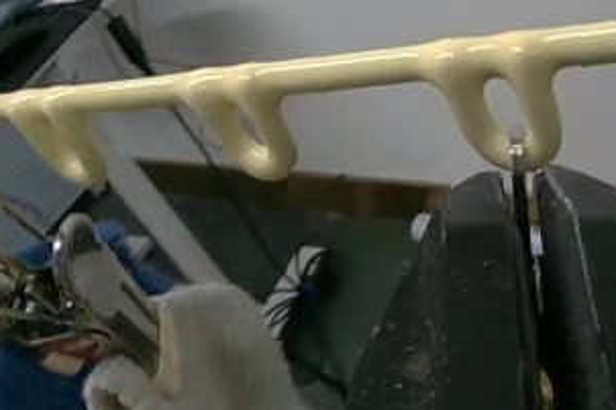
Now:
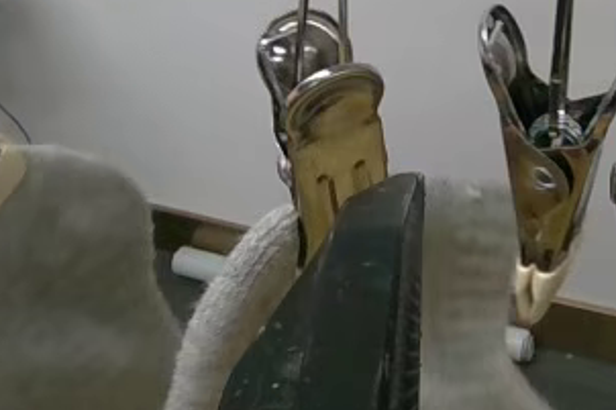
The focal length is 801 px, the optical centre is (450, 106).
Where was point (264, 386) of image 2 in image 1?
on the gripper
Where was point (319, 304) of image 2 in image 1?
on the gripper
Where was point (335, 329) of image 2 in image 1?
on the gripper
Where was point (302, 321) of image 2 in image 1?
on the gripper
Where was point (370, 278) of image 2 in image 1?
on the gripper
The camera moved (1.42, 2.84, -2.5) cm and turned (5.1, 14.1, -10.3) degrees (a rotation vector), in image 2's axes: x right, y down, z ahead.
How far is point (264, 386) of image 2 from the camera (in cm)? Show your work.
Match in image 1: it moves with the camera, so can't triangulate
Depth by eye: about 6.6 cm
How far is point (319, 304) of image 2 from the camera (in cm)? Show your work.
Match in image 1: it moves with the camera, so can't triangulate
Depth by eye: about 7.3 cm
